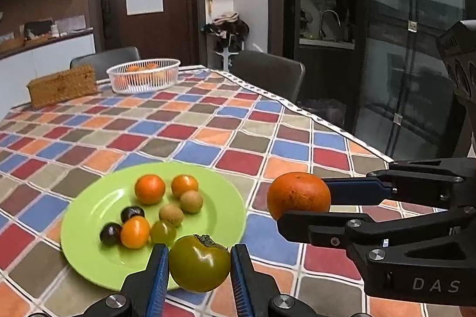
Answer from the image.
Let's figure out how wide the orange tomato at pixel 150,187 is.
0.039 m
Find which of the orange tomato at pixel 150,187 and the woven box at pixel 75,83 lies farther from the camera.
The woven box, I'd say.
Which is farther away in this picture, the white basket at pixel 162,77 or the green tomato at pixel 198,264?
The white basket is further.
